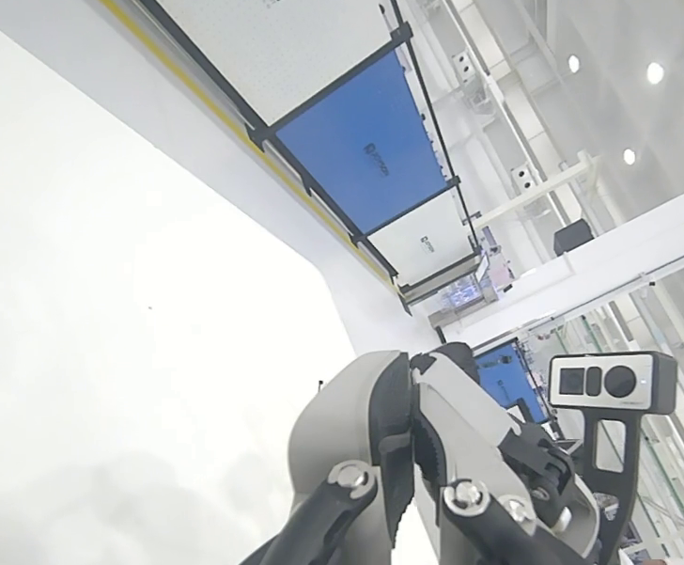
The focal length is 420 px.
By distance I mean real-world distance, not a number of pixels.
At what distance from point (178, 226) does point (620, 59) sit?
4810 mm

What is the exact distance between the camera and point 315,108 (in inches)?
85.03

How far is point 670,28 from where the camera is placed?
3.39m

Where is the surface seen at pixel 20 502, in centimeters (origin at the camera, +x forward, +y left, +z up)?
(21.4, 15.7, -11.2)

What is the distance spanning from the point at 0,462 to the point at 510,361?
12.472ft

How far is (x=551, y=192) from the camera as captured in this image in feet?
15.10

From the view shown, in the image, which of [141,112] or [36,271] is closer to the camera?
[36,271]

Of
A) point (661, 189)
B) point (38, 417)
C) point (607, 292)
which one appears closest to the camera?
point (38, 417)

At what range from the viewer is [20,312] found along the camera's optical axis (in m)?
0.27

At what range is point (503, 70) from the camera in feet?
16.88

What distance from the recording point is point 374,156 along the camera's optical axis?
245.0 centimetres

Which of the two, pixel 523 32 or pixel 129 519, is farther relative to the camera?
pixel 523 32

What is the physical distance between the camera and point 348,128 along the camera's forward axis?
2272 millimetres

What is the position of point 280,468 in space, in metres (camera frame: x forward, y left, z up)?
(0.404, 0.060, -0.191)

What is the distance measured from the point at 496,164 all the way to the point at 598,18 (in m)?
1.45

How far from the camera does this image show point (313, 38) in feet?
6.23

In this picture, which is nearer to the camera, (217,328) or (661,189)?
(217,328)

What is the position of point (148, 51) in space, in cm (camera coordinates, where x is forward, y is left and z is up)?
(187.2, 67.8, 80.5)

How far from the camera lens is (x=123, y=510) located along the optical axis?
25.3 cm

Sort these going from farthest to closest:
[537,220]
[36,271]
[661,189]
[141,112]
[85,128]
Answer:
[537,220], [661,189], [141,112], [85,128], [36,271]

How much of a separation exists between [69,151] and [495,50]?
5.75m

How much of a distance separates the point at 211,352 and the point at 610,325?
16.448 ft

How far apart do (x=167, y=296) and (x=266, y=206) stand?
5.983ft
